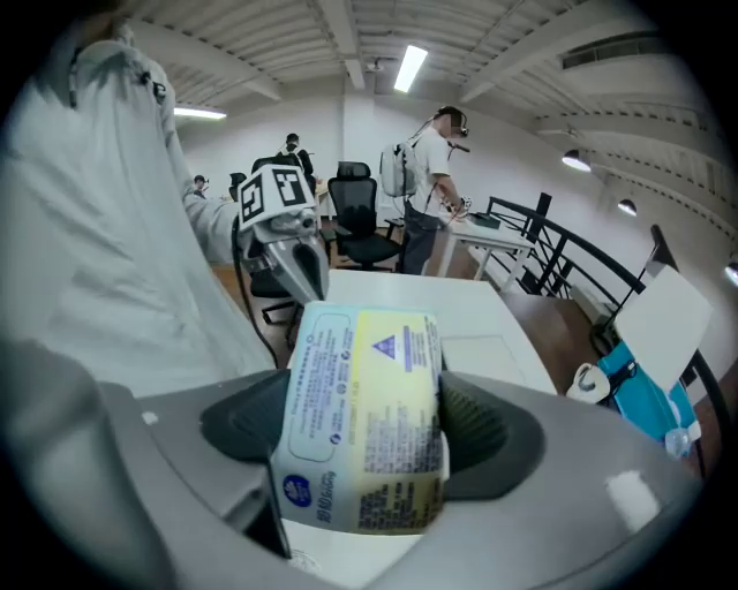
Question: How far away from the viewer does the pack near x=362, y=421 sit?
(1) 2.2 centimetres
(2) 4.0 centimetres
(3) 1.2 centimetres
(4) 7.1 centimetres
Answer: 4

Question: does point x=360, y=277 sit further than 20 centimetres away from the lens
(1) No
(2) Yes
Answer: 2

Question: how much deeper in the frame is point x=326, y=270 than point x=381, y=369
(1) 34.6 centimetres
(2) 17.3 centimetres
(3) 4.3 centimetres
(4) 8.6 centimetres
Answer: 2

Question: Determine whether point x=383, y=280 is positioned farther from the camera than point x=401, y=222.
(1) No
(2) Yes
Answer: 1

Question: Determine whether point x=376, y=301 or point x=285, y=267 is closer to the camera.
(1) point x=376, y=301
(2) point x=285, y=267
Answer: 2

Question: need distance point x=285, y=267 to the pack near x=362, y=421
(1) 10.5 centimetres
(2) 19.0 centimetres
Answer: 2

